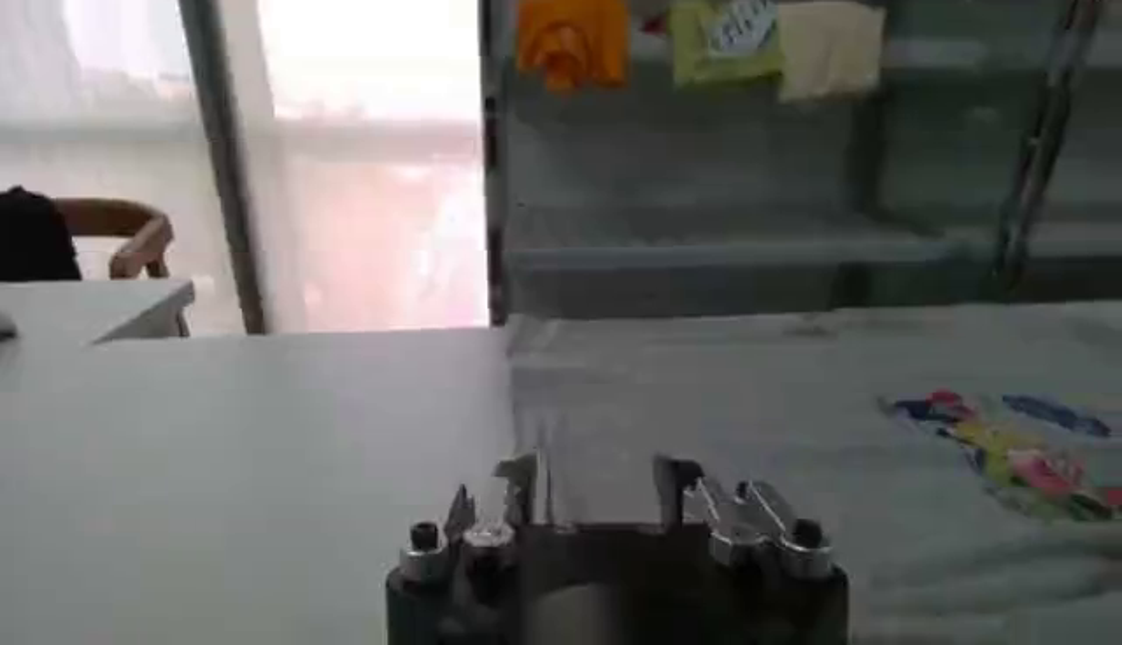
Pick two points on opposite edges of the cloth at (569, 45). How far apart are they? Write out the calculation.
True size ≈ 18.2 cm
Opposite edges: (518, 45), (628, 45)
Apparent size = 628 − 518 = 110 px
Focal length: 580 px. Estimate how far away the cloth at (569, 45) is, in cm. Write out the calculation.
Distance from the camera = focal length × true size ÷ apparent size = 580 × 18.2 ÷ 110 = 96.0 cm
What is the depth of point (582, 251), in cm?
108.0
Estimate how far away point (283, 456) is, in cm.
34.7
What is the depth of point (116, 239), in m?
1.53
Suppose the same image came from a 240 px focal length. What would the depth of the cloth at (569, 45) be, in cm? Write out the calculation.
Distance from the camera = focal length × true size ÷ apparent size = 240 × 18.2 ÷ 110 = 39.7 cm
